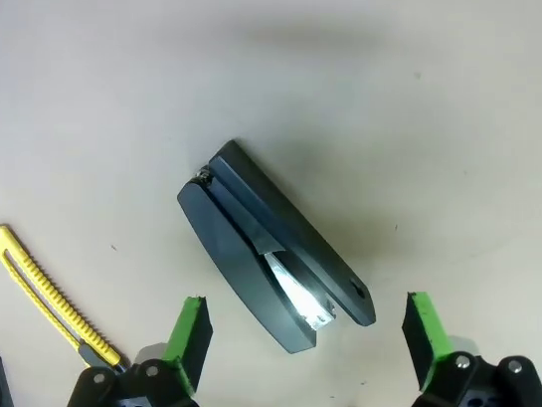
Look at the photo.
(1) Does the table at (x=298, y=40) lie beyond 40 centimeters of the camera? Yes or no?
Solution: No.
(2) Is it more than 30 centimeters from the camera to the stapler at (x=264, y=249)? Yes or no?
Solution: No.
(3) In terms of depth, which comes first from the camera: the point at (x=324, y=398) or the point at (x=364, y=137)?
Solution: The point at (x=364, y=137).
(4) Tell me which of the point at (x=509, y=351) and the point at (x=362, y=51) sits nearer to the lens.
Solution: The point at (x=362, y=51).
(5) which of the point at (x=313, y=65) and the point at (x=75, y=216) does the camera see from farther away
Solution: The point at (x=75, y=216).
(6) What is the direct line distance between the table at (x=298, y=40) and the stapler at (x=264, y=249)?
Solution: 10.5 centimeters.
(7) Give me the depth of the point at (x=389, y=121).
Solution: 17.8 centimeters.
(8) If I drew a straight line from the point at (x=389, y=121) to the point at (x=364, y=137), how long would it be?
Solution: 1.6 centimeters.
